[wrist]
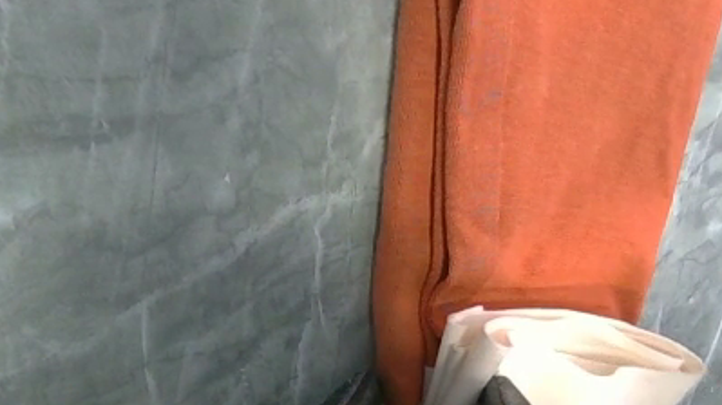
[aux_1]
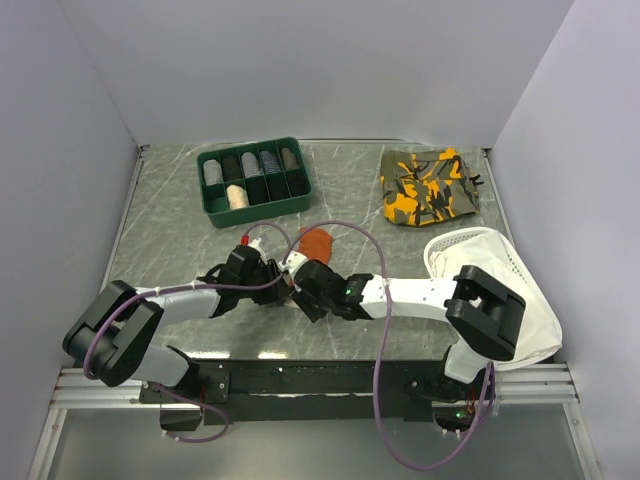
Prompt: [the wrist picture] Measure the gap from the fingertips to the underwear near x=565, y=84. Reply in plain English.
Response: 7.1 cm, roughly.

